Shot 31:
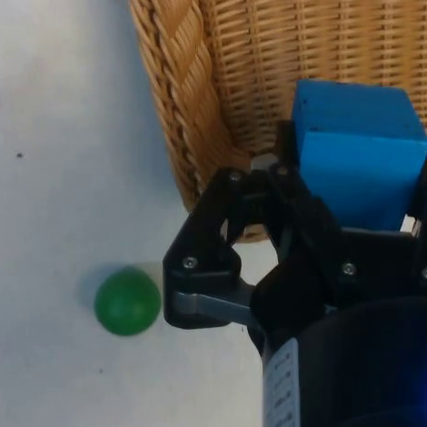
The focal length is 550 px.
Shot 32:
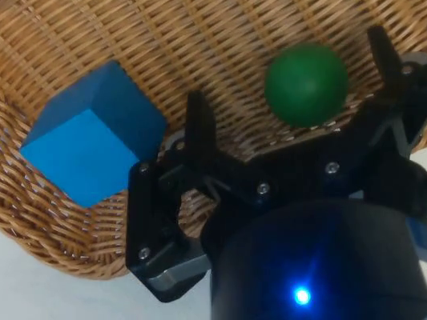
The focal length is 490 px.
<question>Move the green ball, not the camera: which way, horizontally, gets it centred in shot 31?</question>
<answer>right</answer>
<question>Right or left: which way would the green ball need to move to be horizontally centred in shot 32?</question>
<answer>left</answer>
